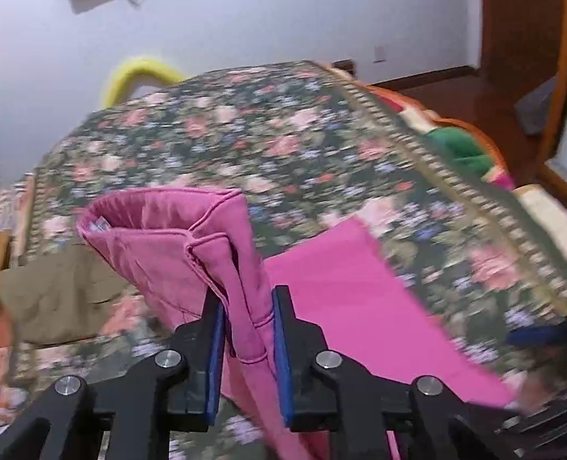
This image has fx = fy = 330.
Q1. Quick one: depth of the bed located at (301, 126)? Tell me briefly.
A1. I'd estimate 577 mm.

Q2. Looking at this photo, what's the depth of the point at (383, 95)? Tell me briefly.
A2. I'd say 572 mm.

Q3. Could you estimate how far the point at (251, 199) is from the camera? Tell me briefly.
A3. Close to 433 mm.

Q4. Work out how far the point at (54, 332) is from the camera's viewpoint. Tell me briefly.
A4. About 360 mm.

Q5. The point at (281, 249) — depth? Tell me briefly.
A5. Somewhere near 379 mm.

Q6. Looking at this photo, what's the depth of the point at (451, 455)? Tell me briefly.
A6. Its depth is about 49 mm.

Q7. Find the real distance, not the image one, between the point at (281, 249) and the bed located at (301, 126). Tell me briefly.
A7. Straight line: 290 mm.

